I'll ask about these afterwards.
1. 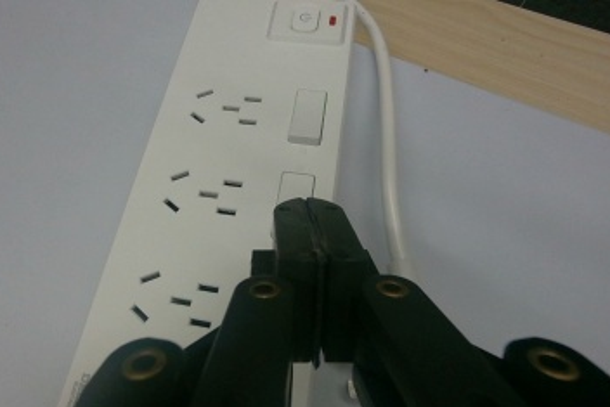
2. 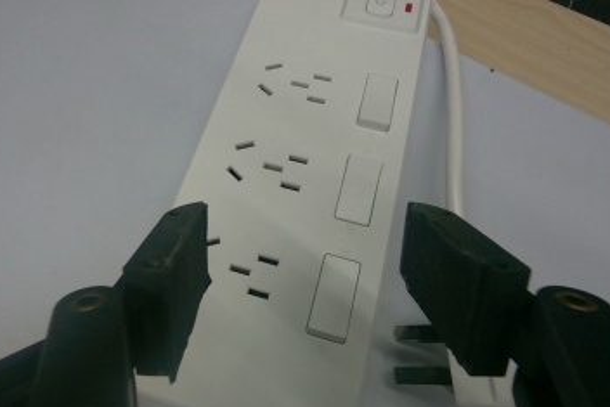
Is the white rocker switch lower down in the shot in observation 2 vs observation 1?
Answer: Yes.
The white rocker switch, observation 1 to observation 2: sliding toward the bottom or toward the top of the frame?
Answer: Toward the bottom.
